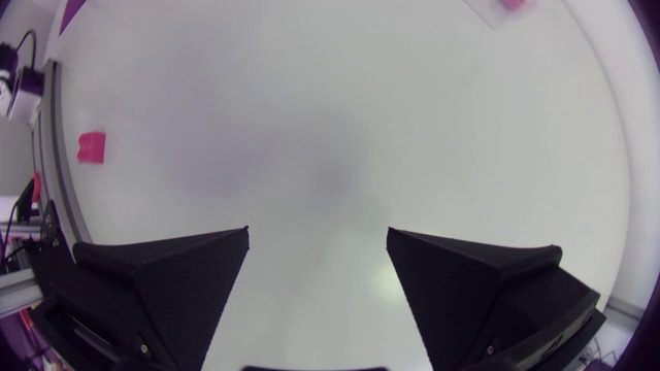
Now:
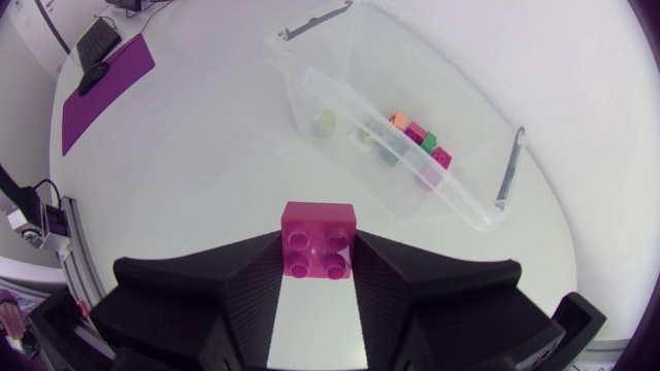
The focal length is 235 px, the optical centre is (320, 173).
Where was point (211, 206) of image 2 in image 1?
out of view
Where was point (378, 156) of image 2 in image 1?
out of view
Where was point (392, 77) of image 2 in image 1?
out of view
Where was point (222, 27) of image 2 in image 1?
out of view
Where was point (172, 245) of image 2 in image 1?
[153, 45]
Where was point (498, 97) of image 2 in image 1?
out of view
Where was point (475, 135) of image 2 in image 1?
out of view
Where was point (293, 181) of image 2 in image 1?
out of view
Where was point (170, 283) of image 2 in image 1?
on the gripper
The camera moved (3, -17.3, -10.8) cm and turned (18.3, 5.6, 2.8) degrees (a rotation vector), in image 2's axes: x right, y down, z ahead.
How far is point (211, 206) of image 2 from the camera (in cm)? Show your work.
Same point in image 1: out of view, so can't triangulate
Depth ≈ 31.4 cm
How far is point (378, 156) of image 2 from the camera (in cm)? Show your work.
Same point in image 1: out of view, so can't triangulate
Depth ≈ 36.0 cm
